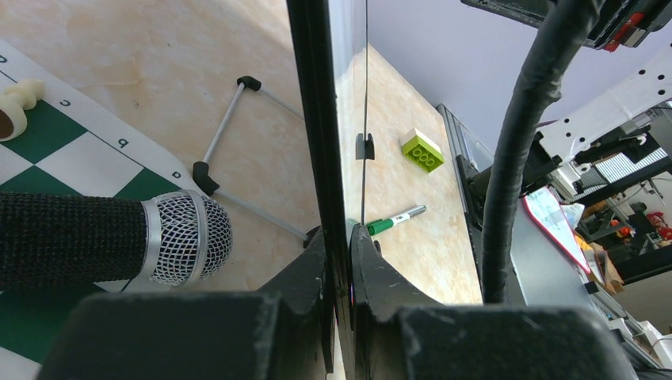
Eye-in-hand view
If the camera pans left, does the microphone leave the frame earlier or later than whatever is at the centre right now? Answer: later
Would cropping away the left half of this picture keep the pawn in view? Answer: no
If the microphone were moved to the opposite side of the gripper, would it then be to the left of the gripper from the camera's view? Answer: no
